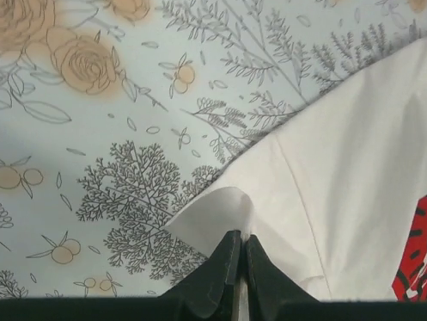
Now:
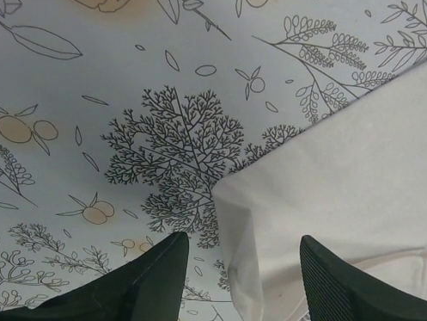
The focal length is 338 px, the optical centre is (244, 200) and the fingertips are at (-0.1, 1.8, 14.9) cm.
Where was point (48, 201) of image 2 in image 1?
[21, 244]
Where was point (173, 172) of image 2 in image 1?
[130, 207]
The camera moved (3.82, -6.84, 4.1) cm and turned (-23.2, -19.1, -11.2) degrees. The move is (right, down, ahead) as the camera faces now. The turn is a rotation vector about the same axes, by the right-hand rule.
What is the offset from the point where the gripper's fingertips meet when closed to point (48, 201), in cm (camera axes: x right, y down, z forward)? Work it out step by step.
In image 1: (21, 244)
Lens distortion: small
Without the rotation = (21, 244) rotated by (23.2, 19.1, 11.2) degrees = (160, 77)
Parallax in y = 77 − 201 = -124 px
Pixels from centre = 77 − 200 = -123 px
Depth = (focal length × move down − pixels from centre × move ahead) ÷ parallax = (338 × (-6.84) − (-123) × 4.1) ÷ (-124) = (-2311.92 − (-504.3)) ÷ (-124) = -1807.62 ÷ (-124) = 14.6 cm
Right of the camera = (x − centre x) × depth ÷ focal length = (48 − 244) × 14.6 ÷ 338 = -8.5 cm
Down from the camera = (y − centre y) × depth ÷ focal length = (201 − 200) × 14.6 ÷ 338 = 0.0 cm
Offset = (right, down, depth) − fingertips = (-8.5, 0.0, 14.6) − (-0.1, 1.8, 14.9) = (-8.4, -1.8, -0.3) cm
Between the fingers? no
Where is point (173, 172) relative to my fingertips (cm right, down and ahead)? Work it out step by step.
In image 1: (130, 207)
Lens distortion: small
Without the rotation = (130, 207) rotated by (23.2, 19.1, 11.2) degrees = (258, 54)
Parallax in y = 54 − 172 = -118 px
Pixels from centre = 54 − 200 = -146 px
Depth = (focal length × move down − pixels from centre × move ahead) ÷ parallax = (338 × (-6.84) − (-146) × 4.1) ÷ (-118) = (-2311.92 − (-598.6)) ÷ (-118) = -1713.32 ÷ (-118) = 14.5 cm
Right of the camera = (x − centre x) × depth ÷ focal length = (173 − 244) × 14.5 ÷ 338 = -3.0 cm
Down from the camera = (y − centre y) × depth ÷ focal length = (172 − 200) × 14.5 ÷ 338 = -1.2 cm
Offset = (right, down, depth) − fingertips = (-3.0, -1.2, 14.5) − (-0.1, 1.8, 14.9) = (-2.9, -3.0, -0.4) cm
Between the fingers? no
